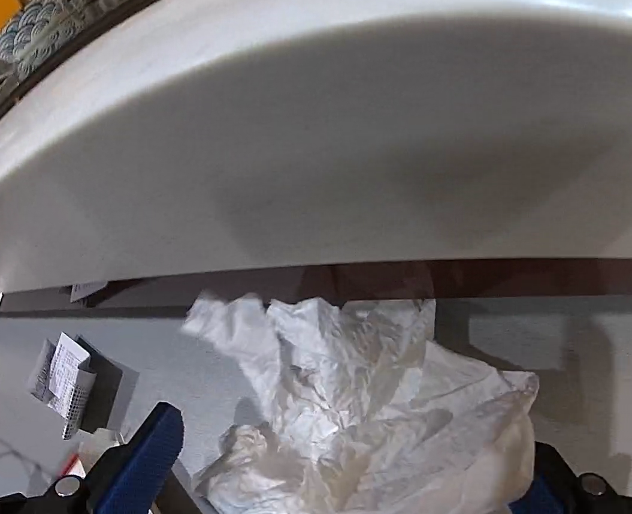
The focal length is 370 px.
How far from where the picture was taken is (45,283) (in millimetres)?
88

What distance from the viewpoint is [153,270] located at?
7.1 centimetres

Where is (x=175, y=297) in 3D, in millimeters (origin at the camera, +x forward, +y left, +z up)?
(175, 70, -19)

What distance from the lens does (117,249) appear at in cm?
6.6

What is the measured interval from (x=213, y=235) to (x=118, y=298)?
0.544 ft

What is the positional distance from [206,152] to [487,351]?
4.61 inches

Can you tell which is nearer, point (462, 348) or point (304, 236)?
point (304, 236)

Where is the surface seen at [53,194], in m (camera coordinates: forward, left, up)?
(0.053, 0.046, 0.013)

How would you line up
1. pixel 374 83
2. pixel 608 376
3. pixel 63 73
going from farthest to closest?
pixel 608 376
pixel 63 73
pixel 374 83

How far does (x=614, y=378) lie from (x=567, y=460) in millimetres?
36

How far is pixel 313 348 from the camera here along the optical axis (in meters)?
0.115

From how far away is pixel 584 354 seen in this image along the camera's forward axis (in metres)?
0.106

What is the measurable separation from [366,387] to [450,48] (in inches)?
3.71

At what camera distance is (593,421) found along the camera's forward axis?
94 mm

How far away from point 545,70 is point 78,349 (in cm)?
22.8

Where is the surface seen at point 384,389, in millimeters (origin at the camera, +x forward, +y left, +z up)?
(99, -19, -37)

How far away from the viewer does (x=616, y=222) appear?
0.040 metres

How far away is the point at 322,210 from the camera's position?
4.9cm

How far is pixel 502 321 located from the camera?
0.123m

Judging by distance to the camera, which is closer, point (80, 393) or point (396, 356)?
point (396, 356)

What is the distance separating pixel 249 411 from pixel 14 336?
239 millimetres

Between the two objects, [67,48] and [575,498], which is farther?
[67,48]

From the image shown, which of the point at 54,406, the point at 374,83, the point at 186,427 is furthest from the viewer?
the point at 54,406
